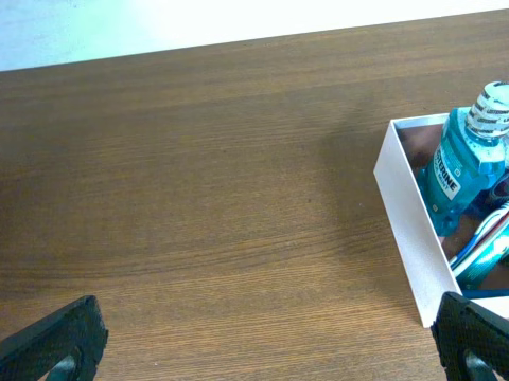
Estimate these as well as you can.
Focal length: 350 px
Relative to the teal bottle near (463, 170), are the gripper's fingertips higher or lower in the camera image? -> In the camera image, the gripper's fingertips appear lower than the teal bottle near (463, 170).
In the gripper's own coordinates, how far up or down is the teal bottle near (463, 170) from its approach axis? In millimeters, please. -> The gripper's vertical error to the teal bottle near (463, 170), expressed in its own frame, is 41 millimeters down.
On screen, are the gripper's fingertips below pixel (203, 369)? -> No.
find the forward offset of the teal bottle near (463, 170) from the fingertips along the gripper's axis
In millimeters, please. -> About 201 millimeters.
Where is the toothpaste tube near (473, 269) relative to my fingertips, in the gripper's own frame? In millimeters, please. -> Shift 197 millimeters to the right, 144 millimeters down and 197 millimeters forward.
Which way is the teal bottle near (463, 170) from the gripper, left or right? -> Confirmed: right.
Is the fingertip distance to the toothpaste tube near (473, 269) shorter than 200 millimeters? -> no
